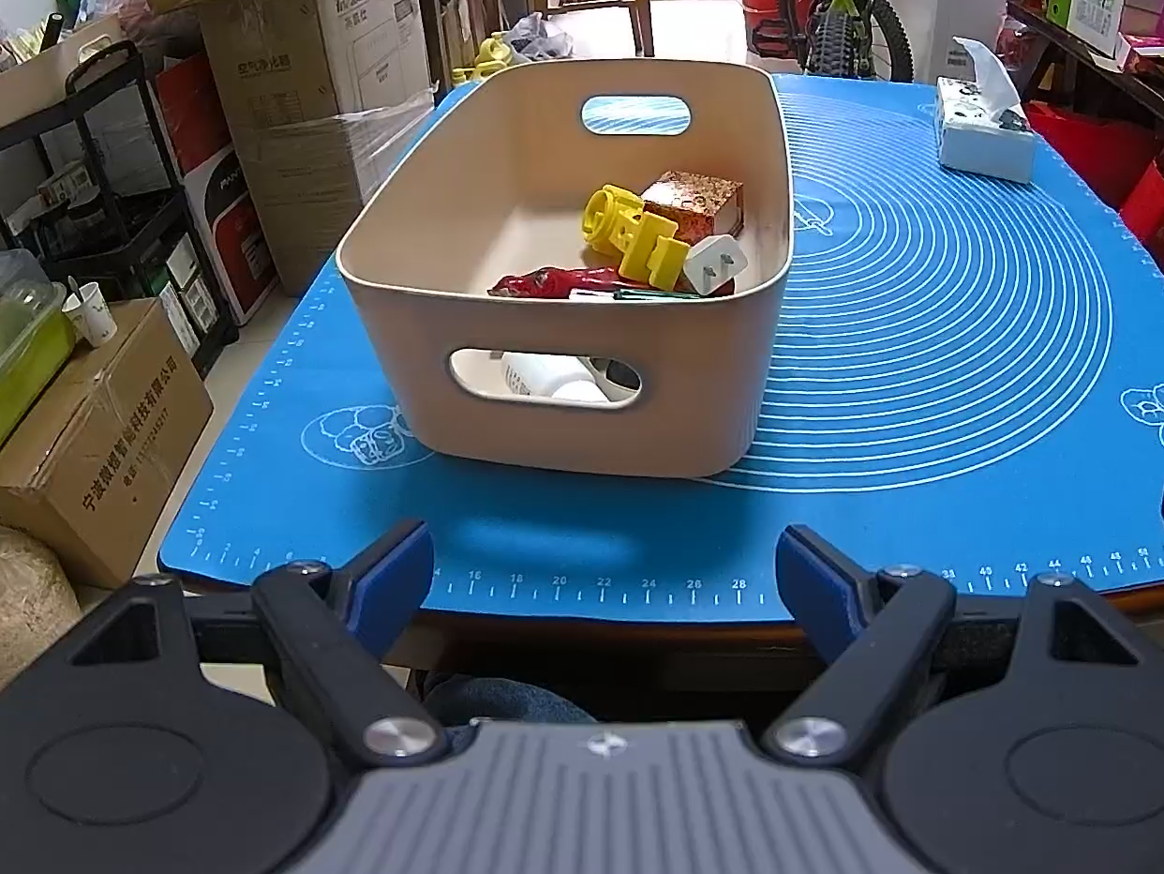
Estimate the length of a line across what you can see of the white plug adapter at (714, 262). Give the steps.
Actual size ≈ 3.7 cm
Edge pixels: (685, 279), (740, 248)
Size in the image = √((740 − 685)² + (279 − 248)²) = 63 px
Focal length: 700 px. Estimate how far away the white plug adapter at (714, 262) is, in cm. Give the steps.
Distance = focal length × actual size / size in the image = 700 × 3.7 / 63 = 41.1 cm
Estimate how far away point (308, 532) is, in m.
0.318
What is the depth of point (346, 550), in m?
0.309
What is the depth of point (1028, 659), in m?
0.064
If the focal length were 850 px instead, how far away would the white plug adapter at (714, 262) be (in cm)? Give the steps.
Distance = focal length × actual size / size in the image = 850 × 3.7 / 63 = 49.9 cm
